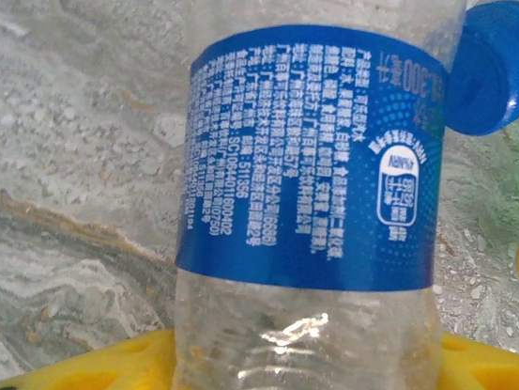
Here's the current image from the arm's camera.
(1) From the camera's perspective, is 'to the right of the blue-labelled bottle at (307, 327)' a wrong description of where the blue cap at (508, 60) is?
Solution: No.
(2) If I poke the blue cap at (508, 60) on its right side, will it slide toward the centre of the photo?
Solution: Yes.
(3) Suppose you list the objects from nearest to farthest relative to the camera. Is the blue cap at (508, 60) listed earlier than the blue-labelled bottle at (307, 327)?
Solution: No.
